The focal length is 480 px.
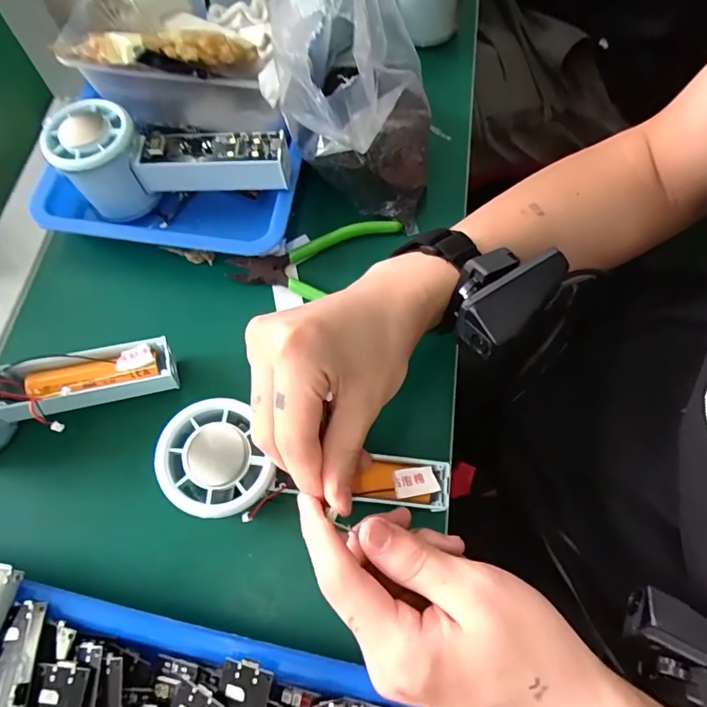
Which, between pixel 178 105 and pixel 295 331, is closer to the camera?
pixel 295 331

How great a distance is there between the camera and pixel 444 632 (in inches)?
7.67

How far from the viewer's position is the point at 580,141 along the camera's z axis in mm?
661

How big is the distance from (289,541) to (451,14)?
1.469 ft

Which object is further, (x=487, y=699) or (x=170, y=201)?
(x=170, y=201)

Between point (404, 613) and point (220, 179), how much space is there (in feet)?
0.92

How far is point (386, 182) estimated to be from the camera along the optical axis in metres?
0.34

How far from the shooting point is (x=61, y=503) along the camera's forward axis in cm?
28.1

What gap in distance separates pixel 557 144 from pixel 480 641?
65.9 cm

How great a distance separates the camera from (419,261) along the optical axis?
0.922ft

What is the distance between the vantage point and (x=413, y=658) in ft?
0.62

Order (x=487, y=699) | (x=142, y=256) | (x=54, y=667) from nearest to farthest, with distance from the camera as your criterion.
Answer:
(x=487, y=699) → (x=54, y=667) → (x=142, y=256)

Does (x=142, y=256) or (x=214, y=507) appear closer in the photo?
(x=214, y=507)

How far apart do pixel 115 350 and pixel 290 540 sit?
0.504 ft

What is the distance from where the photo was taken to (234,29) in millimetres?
358

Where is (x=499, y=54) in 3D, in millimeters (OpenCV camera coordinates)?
(189, -387, 627)

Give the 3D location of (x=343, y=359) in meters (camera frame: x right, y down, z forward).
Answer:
(-0.005, 0.003, 0.224)

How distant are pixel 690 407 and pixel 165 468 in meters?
0.27

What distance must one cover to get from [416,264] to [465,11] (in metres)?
0.31

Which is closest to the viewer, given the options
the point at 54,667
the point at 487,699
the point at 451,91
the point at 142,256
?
the point at 487,699

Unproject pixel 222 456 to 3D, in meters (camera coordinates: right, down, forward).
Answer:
(-0.064, 0.051, 0.239)

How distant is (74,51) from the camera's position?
1.038 ft

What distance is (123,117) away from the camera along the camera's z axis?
1.032ft
